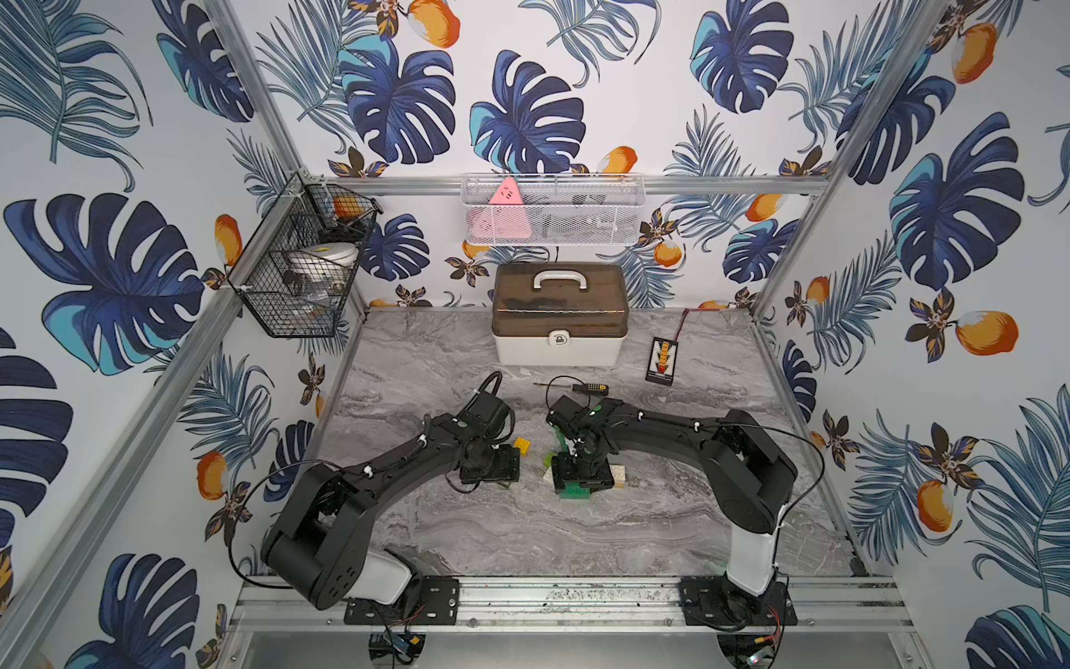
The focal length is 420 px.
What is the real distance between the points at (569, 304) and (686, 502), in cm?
51.7
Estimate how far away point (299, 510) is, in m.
0.449
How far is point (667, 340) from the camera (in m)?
1.141
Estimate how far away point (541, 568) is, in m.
0.800
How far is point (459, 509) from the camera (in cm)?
87.4
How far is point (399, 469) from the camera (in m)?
0.517
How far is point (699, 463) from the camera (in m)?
0.501
